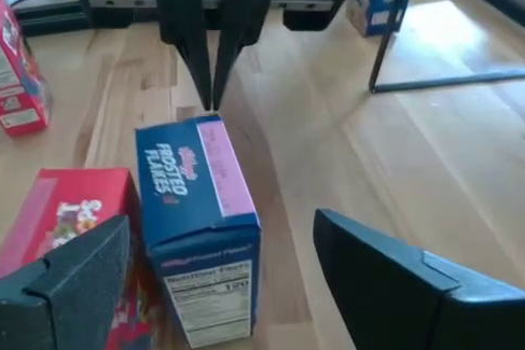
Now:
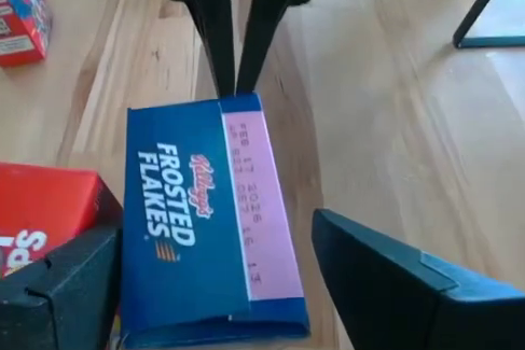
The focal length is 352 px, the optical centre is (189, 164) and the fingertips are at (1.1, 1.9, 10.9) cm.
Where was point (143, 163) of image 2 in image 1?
[149, 155]
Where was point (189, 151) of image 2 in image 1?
[177, 145]
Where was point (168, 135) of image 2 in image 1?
[164, 140]
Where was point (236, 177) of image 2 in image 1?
[209, 157]
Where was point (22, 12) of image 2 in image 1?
[31, 91]
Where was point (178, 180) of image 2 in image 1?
[172, 162]
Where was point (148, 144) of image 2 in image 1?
[150, 145]
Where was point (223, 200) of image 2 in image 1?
[202, 169]
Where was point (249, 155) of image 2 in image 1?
[217, 145]
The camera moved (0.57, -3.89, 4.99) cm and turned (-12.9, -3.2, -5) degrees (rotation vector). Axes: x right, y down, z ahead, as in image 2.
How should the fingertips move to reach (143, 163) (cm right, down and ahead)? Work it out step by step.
In image 1: (149, 155)
Lens distortion: small
Without the rotation = (149, 155) rotated by (12.9, 3.2, 5) degrees = (172, 71)
Shift in y = 71 - 163 = -92 px
Pixels from centre = 71 - 164 = -93 px
Depth = (focal length · move down - pixels from centre · move ahead) / shift = (352 · (-3.89) - (-93) · 4.99) / (-92) = (-1369.28 - (-464.07)) / (-92) = -905.21 / (-92) = 9.8 cm
Right of the camera = (x - centre x) · depth / focal length = (143 - 189) · 9.8 / 352 = -1.3 cm
Down from the camera = (y - centre y) · depth / focal length = (163 - 164) · 9.8 / 352 = 0.0 cm
From the fingertips = (right, down, depth) - fingertips = (-1.3, 0.0, 9.8) - (1.1, 1.9, 10.9) = (-2.4, -1.9, -1.1) cm
Would the fingertips close on that exact spot? no
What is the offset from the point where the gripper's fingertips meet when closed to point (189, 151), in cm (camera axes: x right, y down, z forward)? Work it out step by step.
In image 1: (177, 145)
Lens distortion: small
Without the rotation = (177, 145) rotated by (12.9, 3.2, 5) degrees = (202, 63)
Shift in y = 63 - 151 = -88 px
Pixels from centre = 63 - 164 = -101 px
Depth = (focal length · move down - pixels from centre · move ahead) / shift = (352 · (-3.89) - (-101) · 4.99) / (-88) = (-1369.28 - (-503.99)) / (-88) = -865.29 / (-88) = 9.8 cm
Right of the camera = (x - centre x) · depth / focal length = (189 - 189) · 9.8 / 352 = 0.0 cm
Down from the camera = (y - centre y) · depth / focal length = (151 - 164) · 9.8 / 352 = -0.4 cm
From the fingertips = (right, down, depth) - fingertips = (0.0, -0.4, 9.8) - (1.1, 1.9, 10.9) = (-1.1, -2.3, -1.1) cm
Would the fingertips close on that exact spot? no
